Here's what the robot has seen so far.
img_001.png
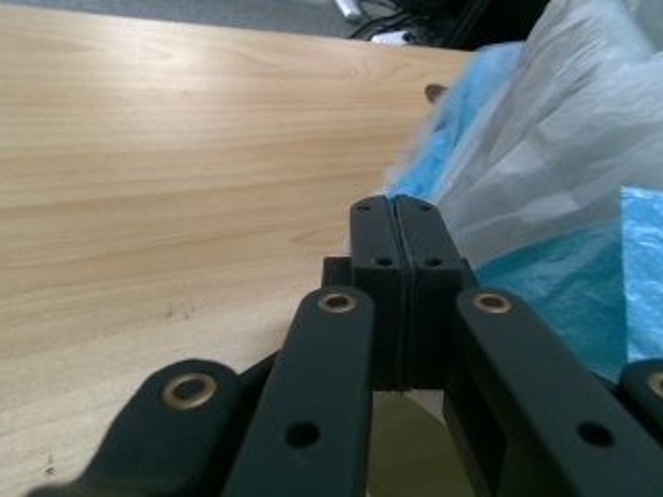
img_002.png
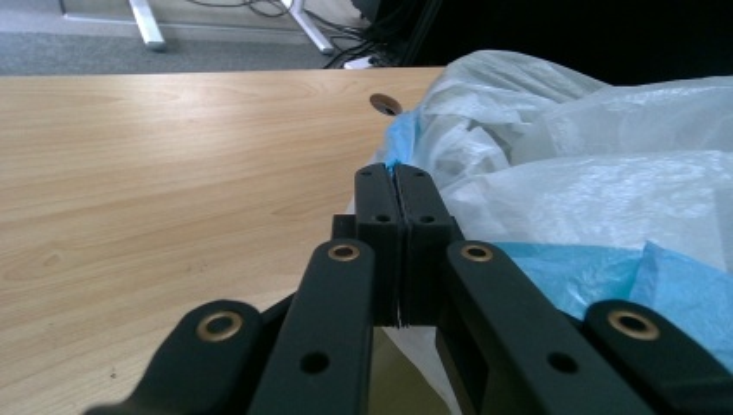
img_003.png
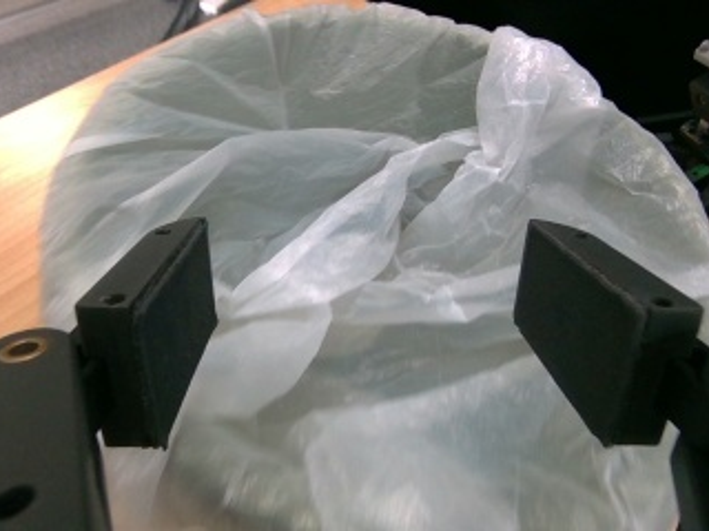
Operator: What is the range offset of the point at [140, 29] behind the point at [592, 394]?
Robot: 144.1 cm
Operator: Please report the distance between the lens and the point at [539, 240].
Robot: 10.3 cm
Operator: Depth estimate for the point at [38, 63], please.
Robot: 137.0 cm
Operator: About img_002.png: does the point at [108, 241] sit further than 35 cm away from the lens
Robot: no
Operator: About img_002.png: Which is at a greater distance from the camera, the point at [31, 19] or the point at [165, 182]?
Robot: the point at [31, 19]
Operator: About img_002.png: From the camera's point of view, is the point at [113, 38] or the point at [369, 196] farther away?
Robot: the point at [113, 38]
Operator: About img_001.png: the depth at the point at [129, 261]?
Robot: 24.1 cm
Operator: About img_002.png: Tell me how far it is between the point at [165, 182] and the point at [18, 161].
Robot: 10.1 cm
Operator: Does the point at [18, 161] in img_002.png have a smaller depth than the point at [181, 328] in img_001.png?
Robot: no
